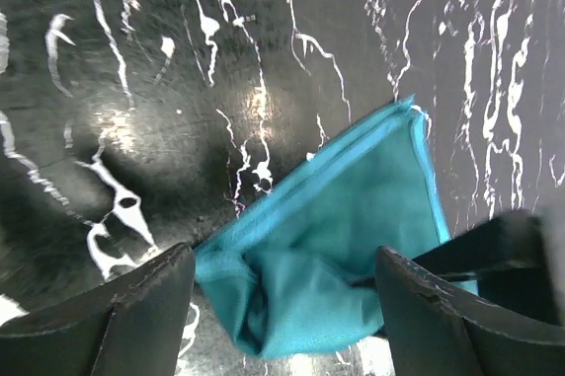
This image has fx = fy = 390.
How far apart are the jaw tips and the large teal fabric napkin @ (278, 272), in inches? Answer: Distance is 1.7 inches.
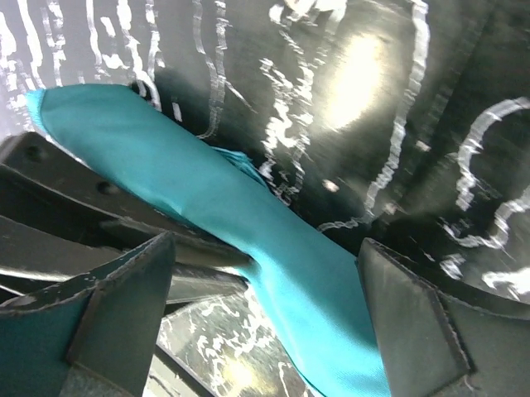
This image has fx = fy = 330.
How far apart are the jaw tips and the large teal fabric napkin @ (302, 276), in inches? Answer: Distance is 1.0 inches.
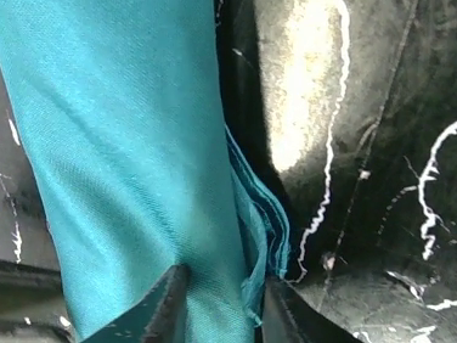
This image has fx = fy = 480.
How far apart are the jaw tips and the large teal fabric napkin @ (97, 5), in inches? Answer: Distance is 3.3 inches.
